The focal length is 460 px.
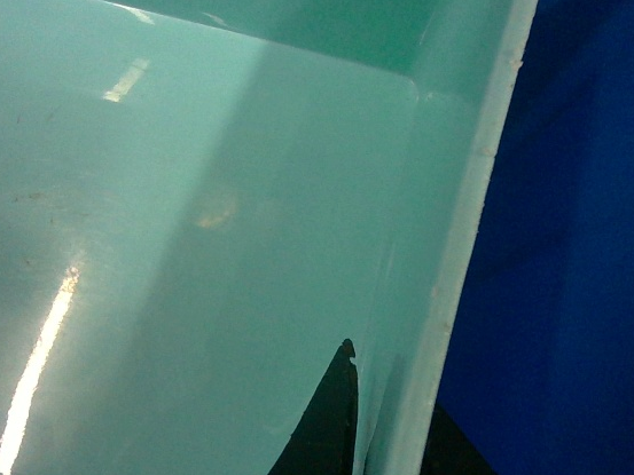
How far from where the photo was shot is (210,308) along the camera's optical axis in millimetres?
157

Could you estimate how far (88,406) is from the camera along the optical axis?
14.8cm

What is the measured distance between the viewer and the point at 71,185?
167 millimetres

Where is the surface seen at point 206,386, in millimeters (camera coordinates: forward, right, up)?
(150, -36, -49)

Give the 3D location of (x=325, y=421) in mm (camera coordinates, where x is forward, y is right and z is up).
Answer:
(75, 1, -31)

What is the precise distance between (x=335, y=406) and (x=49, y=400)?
0.12 m

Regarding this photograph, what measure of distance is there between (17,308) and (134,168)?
62mm

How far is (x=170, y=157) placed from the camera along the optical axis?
0.559 feet

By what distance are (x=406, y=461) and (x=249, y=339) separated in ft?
0.31

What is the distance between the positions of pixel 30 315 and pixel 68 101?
80mm

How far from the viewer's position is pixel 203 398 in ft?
0.49

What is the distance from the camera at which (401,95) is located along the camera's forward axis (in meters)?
0.17

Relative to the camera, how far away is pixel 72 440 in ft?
0.48

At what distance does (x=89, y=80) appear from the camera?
17.6 cm

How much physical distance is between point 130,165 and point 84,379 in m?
0.08

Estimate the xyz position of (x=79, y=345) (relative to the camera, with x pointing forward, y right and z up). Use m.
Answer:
(0.153, -0.079, -0.036)

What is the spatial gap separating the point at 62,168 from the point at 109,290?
4.9 centimetres

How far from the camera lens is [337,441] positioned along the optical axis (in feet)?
0.23
